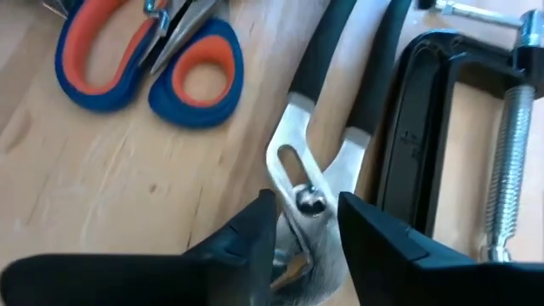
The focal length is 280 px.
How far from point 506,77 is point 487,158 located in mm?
43

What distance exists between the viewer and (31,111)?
114 mm

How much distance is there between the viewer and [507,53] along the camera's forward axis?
14.7cm

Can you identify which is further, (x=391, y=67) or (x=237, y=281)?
(x=391, y=67)

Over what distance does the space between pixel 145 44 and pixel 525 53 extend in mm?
192

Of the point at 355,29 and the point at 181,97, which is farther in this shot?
the point at 355,29

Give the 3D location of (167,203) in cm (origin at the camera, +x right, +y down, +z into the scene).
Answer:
(-4.5, 2.0, 11.5)

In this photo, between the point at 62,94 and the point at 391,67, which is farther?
the point at 391,67

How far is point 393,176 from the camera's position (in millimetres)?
123

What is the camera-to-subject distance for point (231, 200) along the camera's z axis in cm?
12.0

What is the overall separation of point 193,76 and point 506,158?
0.160 m

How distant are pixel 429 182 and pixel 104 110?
149mm

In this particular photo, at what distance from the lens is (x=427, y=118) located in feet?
0.439

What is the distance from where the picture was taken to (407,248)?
0.204ft

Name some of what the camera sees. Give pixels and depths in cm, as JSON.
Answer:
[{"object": "black-handled pliers", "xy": [327, 51], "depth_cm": 13.2}, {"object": "pivot bolt", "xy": [311, 202], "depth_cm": 11.4}]

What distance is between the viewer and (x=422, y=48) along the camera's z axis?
0.472 feet

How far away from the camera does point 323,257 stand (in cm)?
11.1

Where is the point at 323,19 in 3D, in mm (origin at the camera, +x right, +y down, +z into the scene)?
(25, -69, 139)
